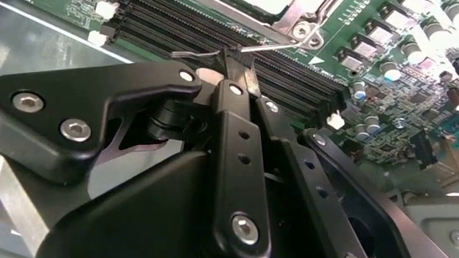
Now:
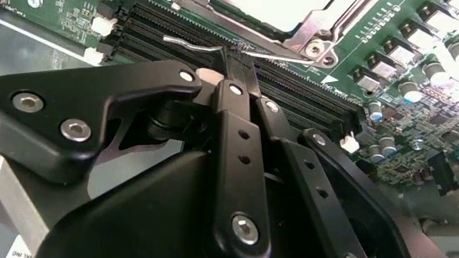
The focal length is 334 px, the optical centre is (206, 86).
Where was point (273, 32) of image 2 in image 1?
[263, 15]
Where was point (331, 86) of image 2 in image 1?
[317, 67]
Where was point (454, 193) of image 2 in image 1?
[433, 167]
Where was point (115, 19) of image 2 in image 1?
[117, 3]
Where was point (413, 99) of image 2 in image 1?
[392, 77]
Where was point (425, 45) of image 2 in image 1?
[403, 26]
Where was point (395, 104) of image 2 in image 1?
[378, 83]
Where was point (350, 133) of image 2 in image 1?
[336, 111]
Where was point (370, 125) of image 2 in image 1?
[355, 104]
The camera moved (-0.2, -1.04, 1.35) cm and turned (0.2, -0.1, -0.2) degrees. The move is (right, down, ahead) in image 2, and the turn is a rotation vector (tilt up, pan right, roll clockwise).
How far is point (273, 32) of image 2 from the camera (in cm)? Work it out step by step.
Match in image 1: (263, 15)
Lens distortion: small
With the camera's turn undone = (263, 15) rotated by (-0.2, 0.1, 0.2) degrees = (264, 16)
Disparity in y = 16 - 32 = -16 px
Pixels from centre = 16 - 86 = -70 px
Depth = (focal length * move down - pixels from centre * move ahead) / disparity = (334 * (-1.04) - (-70) * 1.35) / (-16) = (-347.36 - (-94.5)) / (-16) = -252.86 / (-16) = 15.8 cm
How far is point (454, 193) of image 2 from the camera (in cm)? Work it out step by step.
Match in image 1: (433, 167)
Lens distortion: small
With the camera's turn undone = (433, 167) rotated by (-0.2, 0.1, 0.2) degrees = (434, 169)
Disparity in y = 169 - 193 = -24 px
Pixels from centre = 169 - 86 = 83 px
Depth = (focal length * move down - pixels from centre * move ahead) / disparity = (334 * (-1.04) - 83 * 1.35) / (-24) = (-347.36 - 112.05) / (-24) = -459.41 / (-24) = 19.1 cm
